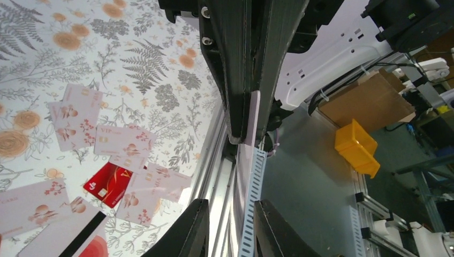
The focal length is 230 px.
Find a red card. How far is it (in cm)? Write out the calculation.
Position in the image: (106, 186)
Endpoints: (97, 172), (124, 192)
Apparent size = sqrt((124 - 97)^2 + (192 - 172)^2) = 34 px
Physical size: about 5.1 cm
Distance from the camera = focal length * physical size / apparent size = 230 * 5.1 / 34 = 34.5 cm
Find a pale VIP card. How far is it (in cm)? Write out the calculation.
Position in the image: (33, 203)
Endpoints: (26, 186), (37, 227)
Apparent size = sqrt((37 - 26)^2 + (227 - 186)^2) = 42 px
Physical size: about 5.4 cm
Distance from the camera = focal length * physical size / apparent size = 230 * 5.4 / 42 = 29.6 cm
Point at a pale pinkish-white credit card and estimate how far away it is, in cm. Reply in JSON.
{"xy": [74, 123], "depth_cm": 36.5}
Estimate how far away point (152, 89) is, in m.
0.486
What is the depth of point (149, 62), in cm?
51.4
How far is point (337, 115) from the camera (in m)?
0.872
